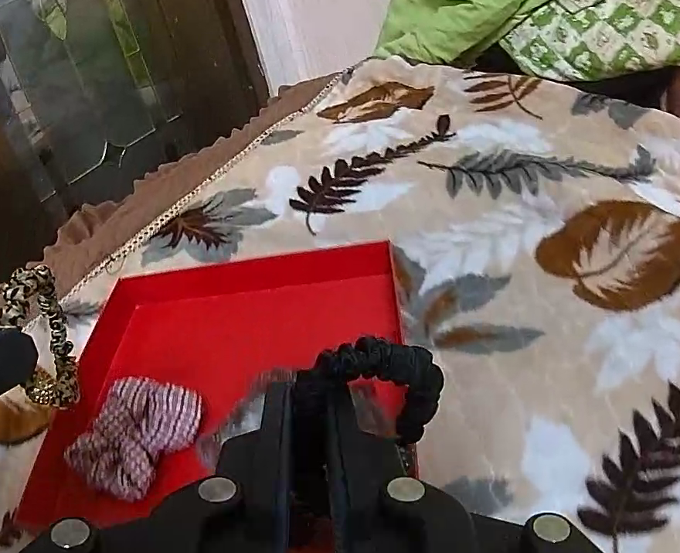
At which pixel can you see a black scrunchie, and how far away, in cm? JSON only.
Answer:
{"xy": [387, 368], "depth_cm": 12.1}

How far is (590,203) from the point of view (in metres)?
0.352

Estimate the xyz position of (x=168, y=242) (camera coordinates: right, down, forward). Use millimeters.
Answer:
(-180, -36, 475)

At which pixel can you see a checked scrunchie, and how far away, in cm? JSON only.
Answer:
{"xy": [136, 438], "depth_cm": 25.7}

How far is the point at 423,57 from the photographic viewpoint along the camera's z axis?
571 millimetres

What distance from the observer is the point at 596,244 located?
350 millimetres

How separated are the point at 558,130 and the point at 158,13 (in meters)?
0.780

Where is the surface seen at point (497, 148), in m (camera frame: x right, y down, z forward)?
(0.158, -0.126, 0.445)

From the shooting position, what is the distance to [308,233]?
44.3cm

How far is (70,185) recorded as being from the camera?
77.5cm

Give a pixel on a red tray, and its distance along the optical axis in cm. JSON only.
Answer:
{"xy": [248, 309], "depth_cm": 37.3}

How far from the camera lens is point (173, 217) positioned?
1.637 feet

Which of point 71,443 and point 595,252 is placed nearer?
point 71,443

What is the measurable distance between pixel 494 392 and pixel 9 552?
33.9 centimetres

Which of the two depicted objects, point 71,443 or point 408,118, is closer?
point 71,443

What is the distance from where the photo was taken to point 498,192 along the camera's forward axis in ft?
1.362

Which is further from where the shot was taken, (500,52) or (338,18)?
(338,18)

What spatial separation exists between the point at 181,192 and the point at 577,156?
0.442 m

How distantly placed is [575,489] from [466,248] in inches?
8.56

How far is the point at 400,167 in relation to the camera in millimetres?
473
